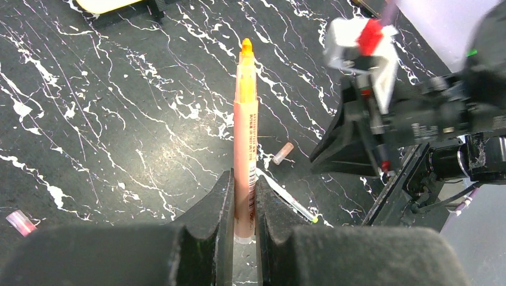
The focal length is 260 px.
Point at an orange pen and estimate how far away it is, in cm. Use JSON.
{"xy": [245, 119], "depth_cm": 11.0}
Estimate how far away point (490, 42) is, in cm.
15.7
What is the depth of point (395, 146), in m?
0.239
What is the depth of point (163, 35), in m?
0.375
